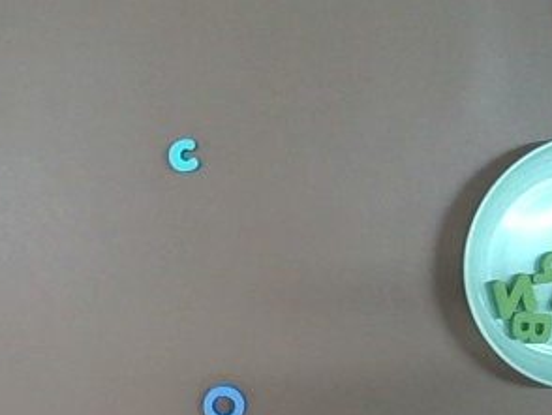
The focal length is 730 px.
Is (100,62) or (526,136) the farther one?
(526,136)

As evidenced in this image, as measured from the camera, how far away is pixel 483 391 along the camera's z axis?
2.011ft

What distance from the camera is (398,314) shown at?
0.60m

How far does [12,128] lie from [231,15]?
0.634ft

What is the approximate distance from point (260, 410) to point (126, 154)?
0.23m

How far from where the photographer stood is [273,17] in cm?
59.8

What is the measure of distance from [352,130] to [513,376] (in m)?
0.24

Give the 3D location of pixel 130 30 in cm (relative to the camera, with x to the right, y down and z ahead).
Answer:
(-11.5, -13.7, 58.0)

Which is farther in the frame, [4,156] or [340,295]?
[340,295]

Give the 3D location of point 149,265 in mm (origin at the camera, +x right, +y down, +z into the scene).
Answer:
(-101, 46, 575)

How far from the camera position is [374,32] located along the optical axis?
0.61 meters

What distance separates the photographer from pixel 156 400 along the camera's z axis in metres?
0.57

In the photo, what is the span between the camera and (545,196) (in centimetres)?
62.1

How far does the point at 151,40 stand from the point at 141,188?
11.5 centimetres

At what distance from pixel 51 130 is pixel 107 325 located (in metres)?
0.16

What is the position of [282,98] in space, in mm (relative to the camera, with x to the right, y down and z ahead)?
(3, -84, 597)

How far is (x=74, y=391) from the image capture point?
561 mm

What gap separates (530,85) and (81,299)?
0.39 meters

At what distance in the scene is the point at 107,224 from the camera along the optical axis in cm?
57.1

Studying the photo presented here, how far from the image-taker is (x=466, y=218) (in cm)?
61.6
